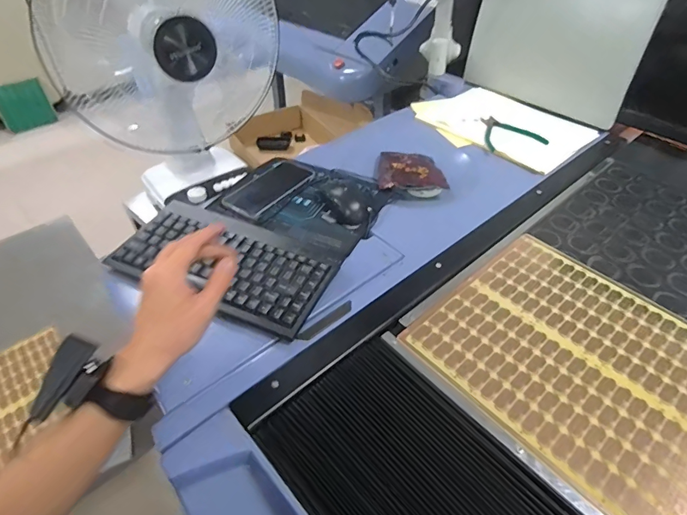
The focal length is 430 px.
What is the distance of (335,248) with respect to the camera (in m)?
0.633

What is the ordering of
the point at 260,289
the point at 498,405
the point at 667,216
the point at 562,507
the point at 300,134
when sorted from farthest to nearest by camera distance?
the point at 300,134
the point at 667,216
the point at 260,289
the point at 498,405
the point at 562,507

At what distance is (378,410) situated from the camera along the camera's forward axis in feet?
1.543

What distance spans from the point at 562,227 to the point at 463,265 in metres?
0.195

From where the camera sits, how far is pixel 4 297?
39.87 inches

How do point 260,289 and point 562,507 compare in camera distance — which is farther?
point 260,289

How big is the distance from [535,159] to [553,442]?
0.548 meters

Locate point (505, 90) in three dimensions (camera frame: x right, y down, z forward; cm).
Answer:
(38.5, -39.9, 99.8)

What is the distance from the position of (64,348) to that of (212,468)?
0.176 m

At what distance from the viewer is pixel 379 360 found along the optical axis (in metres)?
0.501

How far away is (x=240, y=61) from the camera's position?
100.1 cm

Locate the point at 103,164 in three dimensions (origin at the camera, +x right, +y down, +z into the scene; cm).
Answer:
(-124.3, -48.3, 222.4)

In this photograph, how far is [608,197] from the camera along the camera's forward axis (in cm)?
72.6

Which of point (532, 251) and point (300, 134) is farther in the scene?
point (300, 134)

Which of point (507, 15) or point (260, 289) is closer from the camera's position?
point (260, 289)

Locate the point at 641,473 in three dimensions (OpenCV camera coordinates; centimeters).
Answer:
(28.2, 20.5, 40.9)

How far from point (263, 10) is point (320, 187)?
0.512m

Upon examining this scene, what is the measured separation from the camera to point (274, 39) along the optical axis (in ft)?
3.315

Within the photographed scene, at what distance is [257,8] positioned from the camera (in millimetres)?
944

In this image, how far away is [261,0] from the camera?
0.932 metres

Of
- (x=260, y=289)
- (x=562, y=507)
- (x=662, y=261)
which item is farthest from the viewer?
(x=662, y=261)

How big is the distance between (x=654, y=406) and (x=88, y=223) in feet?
7.813

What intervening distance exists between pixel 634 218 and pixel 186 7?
0.974 metres
